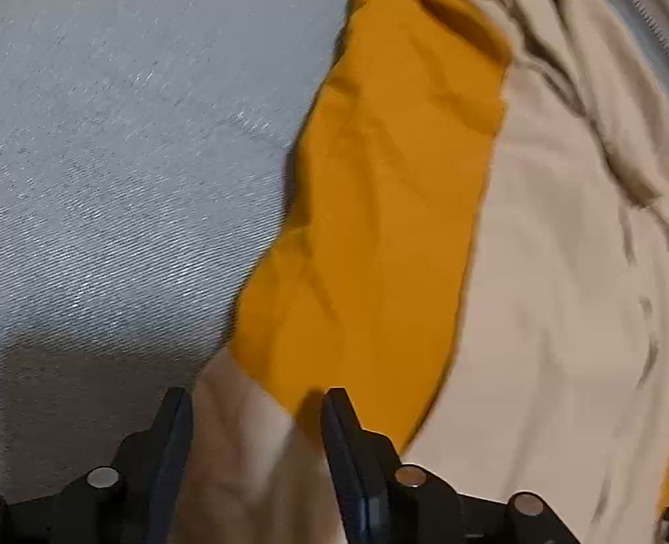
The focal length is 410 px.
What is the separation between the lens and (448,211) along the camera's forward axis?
0.679 ft

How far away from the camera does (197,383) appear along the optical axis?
5.54 inches

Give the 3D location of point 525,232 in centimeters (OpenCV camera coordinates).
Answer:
(11.8, -2.5, 23.3)

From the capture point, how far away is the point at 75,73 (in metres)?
0.142

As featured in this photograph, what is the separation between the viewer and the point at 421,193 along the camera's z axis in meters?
0.198

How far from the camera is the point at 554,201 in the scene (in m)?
0.244

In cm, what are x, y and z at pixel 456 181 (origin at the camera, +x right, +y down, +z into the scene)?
(6.8, -4.9, 21.4)

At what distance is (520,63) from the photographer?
10.15 inches

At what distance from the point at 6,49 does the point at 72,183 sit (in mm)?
88

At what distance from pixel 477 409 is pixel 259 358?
12.4 cm

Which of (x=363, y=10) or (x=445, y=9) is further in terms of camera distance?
(x=445, y=9)

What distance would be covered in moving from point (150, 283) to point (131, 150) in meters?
0.057

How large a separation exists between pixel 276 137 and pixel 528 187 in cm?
16.1

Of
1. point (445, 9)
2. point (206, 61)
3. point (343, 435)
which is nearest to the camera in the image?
point (343, 435)

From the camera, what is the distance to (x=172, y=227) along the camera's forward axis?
6.01 inches

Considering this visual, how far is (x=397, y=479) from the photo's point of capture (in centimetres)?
7.7

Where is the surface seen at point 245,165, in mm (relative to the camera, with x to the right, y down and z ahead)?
(-37, -46, 171)

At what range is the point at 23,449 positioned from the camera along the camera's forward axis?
0.365ft

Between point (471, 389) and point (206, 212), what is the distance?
0.153 metres

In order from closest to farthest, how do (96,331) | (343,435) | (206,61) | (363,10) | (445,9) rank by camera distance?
1. (343,435)
2. (96,331)
3. (206,61)
4. (363,10)
5. (445,9)

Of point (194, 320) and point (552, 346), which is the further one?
point (552, 346)

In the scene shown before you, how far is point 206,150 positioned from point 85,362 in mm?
100
